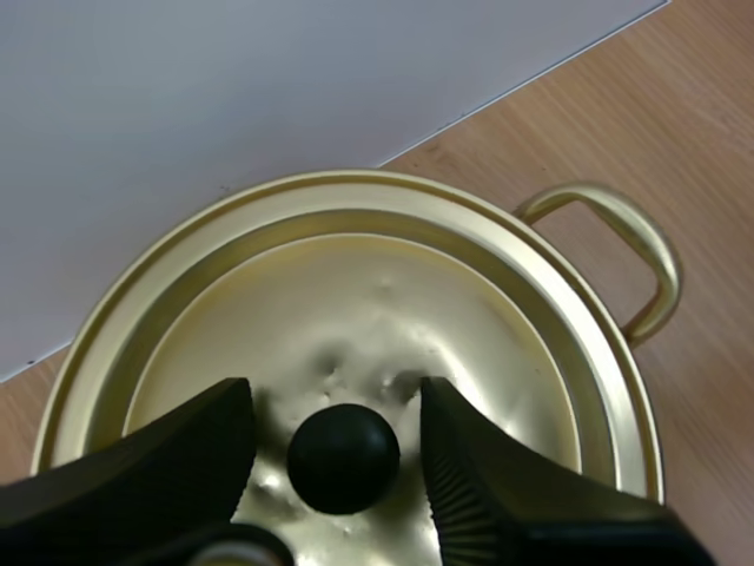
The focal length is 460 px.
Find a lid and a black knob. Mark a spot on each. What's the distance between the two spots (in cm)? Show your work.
Lid: at (333, 288), depth ~ 14.2 cm
Black knob: at (344, 453), depth ~ 11.0 cm
Difference in the image plane ~ 4.0 cm
Depth difference = 14.2 - 11.0 = 3.2 cm
Distance = sqrt(difference in the image plane**2 + depth difference**2) = sqrt(4.0**2 + 3.2**2) = 5.1 cm
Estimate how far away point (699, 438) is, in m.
0.201
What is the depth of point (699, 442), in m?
0.200
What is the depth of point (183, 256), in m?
0.139
